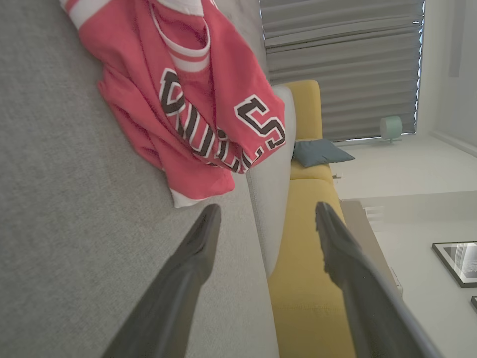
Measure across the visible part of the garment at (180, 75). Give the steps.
Actual span: about 10.5 cm
Edge pixels: (115, 115), (243, 39)
Apparent span = sqrt((243 - 115)^2 + (115 - 39)^2) = 149 px
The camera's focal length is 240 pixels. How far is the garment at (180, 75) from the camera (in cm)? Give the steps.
Distance from the camera = focal length * actual span / apparent span = 240 * 10.5 / 149 = 16.9 cm
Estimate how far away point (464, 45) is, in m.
2.752
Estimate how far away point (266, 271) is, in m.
0.838
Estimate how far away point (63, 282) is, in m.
0.128
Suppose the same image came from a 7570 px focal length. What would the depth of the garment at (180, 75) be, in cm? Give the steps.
Distance from the camera = focal length * actual span / apparent span = 7570 * 10.5 / 149 = 533.5 cm
